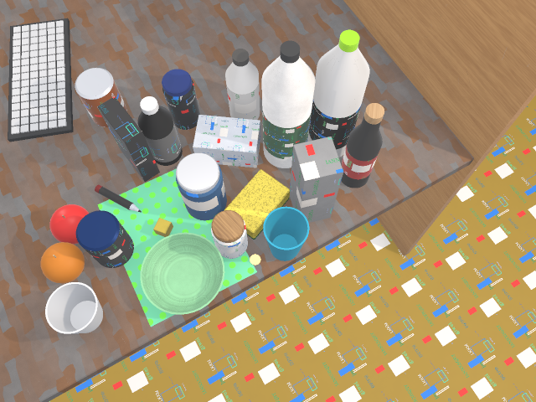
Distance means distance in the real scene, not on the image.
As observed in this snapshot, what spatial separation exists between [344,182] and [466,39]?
0.34m

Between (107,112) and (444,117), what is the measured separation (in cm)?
67.2

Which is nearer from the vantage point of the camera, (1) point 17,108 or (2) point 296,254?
(2) point 296,254

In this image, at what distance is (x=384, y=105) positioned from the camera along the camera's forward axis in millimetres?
1111

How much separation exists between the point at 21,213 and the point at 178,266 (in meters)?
0.33

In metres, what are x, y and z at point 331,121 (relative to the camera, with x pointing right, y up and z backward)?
(0.113, 0.142, -0.932)

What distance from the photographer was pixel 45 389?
0.89 meters

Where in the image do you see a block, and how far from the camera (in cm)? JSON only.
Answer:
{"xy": [163, 227], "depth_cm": 97.6}

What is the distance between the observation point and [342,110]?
898 mm

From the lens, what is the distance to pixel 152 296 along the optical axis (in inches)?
36.29

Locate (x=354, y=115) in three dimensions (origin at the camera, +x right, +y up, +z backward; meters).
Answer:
(0.155, 0.153, -0.930)

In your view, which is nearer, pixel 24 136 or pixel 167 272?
pixel 167 272

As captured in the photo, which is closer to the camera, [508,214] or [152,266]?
[152,266]

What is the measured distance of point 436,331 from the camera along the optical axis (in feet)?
5.08

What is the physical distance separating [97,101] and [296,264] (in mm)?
850

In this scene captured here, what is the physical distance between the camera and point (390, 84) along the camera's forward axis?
1.13 metres

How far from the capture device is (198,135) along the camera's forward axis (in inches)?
39.73

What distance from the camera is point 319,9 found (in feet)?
3.99
